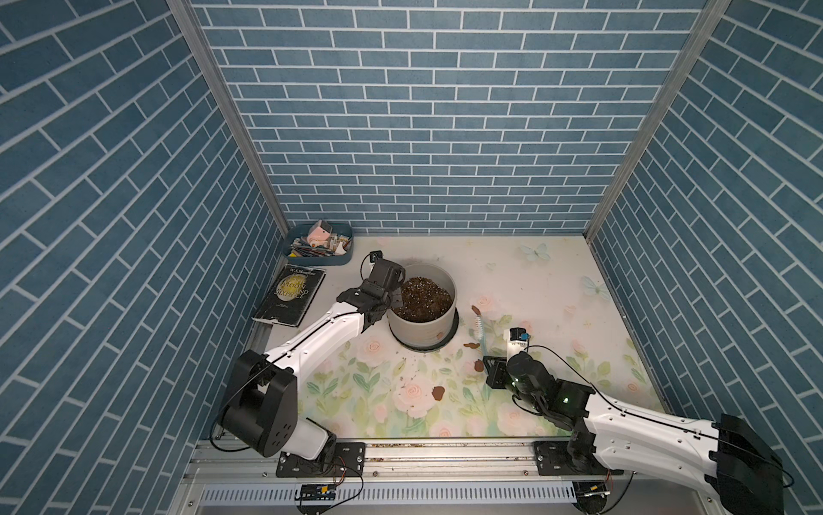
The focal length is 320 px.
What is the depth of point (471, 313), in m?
1.01
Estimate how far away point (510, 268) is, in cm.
114.0
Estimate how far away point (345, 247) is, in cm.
115.5
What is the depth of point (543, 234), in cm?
128.4
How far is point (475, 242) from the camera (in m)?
1.23
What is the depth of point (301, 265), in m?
1.12
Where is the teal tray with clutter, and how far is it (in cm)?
(319, 243), 112.9 cm
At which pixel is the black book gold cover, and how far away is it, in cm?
(285, 303), 101.2 cm
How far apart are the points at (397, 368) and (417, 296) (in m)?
0.21
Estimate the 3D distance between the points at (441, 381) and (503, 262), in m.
0.49
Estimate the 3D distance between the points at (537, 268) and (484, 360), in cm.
48.7
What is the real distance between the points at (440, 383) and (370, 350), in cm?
22.3
